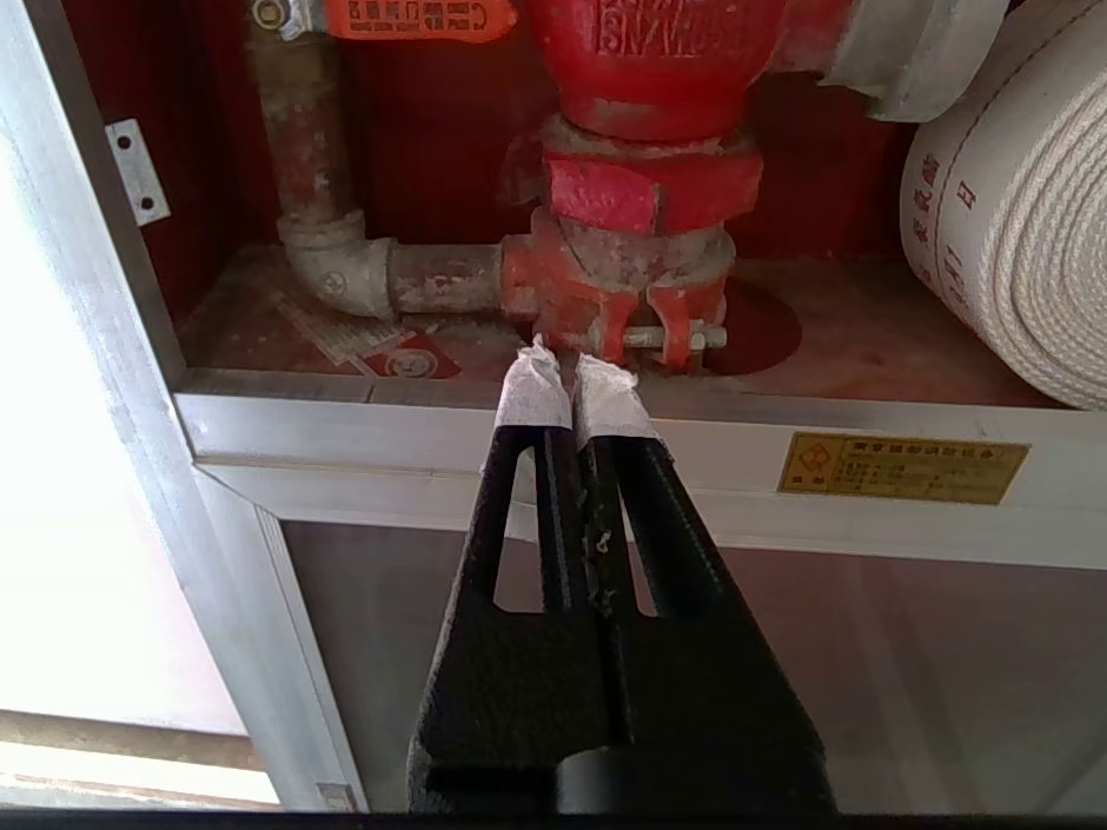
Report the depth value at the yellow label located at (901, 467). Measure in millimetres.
~321 mm
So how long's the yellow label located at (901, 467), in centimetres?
~9.3 cm
